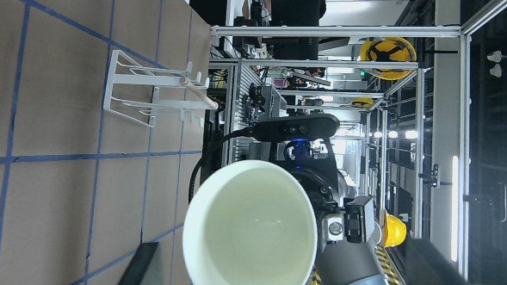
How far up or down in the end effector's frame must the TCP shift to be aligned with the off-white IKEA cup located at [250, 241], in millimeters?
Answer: Down by 47 millimeters.
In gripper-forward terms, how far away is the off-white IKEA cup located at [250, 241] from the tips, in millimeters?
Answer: 105 millimeters.
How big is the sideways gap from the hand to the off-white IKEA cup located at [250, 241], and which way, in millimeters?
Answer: Left by 14 millimeters.
